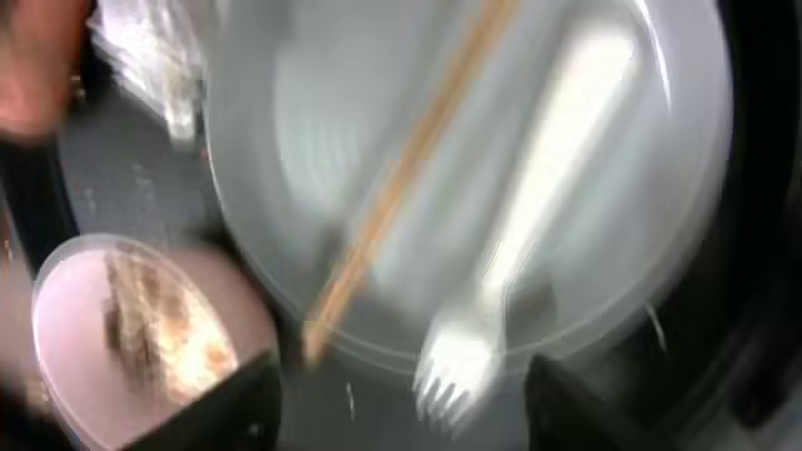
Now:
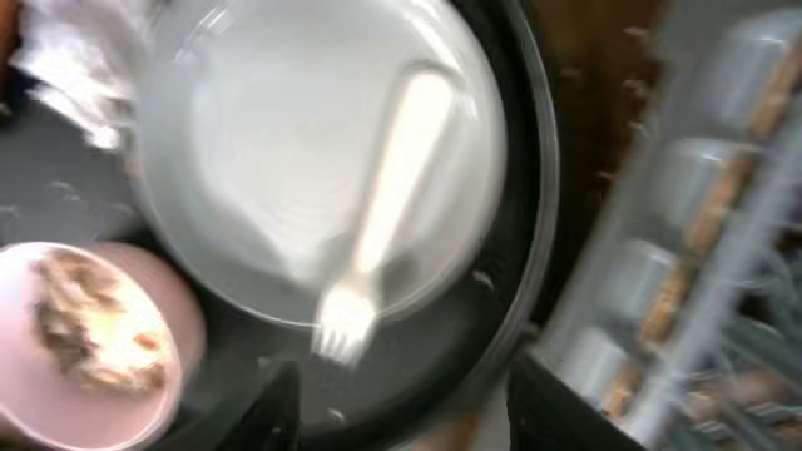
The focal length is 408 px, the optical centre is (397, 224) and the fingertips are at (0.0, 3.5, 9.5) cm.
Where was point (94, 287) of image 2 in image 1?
[162, 288]
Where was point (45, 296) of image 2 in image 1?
[112, 293]
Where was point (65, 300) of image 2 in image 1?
[132, 298]
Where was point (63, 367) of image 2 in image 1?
[125, 368]
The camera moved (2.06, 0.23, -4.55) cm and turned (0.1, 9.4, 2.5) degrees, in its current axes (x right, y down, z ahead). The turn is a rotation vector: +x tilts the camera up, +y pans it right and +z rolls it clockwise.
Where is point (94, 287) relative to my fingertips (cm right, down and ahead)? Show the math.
Same point in image 1: (162, 288)
Lens distortion: small
With the camera's turn undone = (162, 288) rotated by (-0.1, -9.4, -2.5) degrees = (66, 309)
Disparity in x = 66 - 94 = -28 px
Pixels from centre = 66 - 397 = -331 px
Depth = (focal length × move right - pixels from centre × move ahead) / disparity = (408 × 2.06 - (-331) × (-4.55)) / (-28) = (840.48 - 1506.05) / (-28) = -665.57 / (-28) = 23.8 cm
Right of the camera ≈ -17.9 cm
Down from the camera ≈ 3.8 cm
From the fingertips = (right, down, depth) - fingertips = (-17.9, 3.8, 23.8) - (0.0, 3.5, 9.5) = (-17.9, 0.3, 14.3) cm
Between the fingers? no
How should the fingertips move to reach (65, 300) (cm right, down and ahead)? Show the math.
Same point in image 1: (132, 298)
Lens distortion: small
With the camera's turn undone = (132, 298) rotated by (-0.1, -9.4, -2.5) degrees = (29, 323)
Disparity in x = 29 - 65 = -36 px
Pixels from centre = 29 - 397 = -368 px
Depth = (focal length × move right - pixels from centre × move ahead) / disparity = (408 × 2.06 - (-368) × (-4.55)) / (-36) = (840.48 - 1674.4) / (-36) = -833.92 / (-36) = 23.2 cm
Right of the camera ≈ -19.1 cm
Down from the camera ≈ 4.4 cm
From the fingertips = (right, down, depth) - fingertips = (-19.1, 4.4, 23.2) - (0.0, 3.5, 9.5) = (-19.1, 0.9, 13.7) cm
Between the fingers? no
